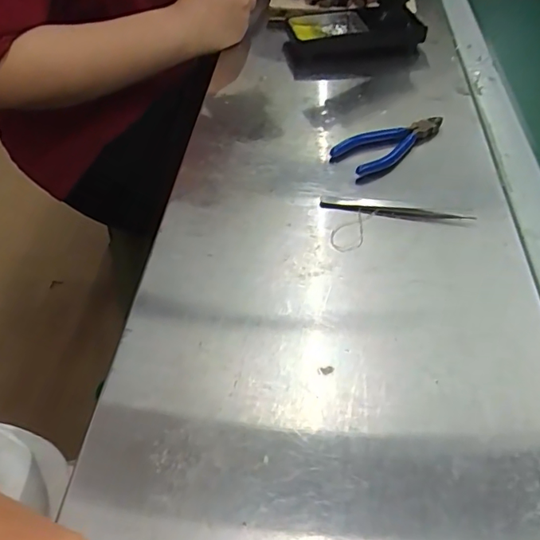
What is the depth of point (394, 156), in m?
0.501
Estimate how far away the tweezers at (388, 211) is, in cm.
44.6
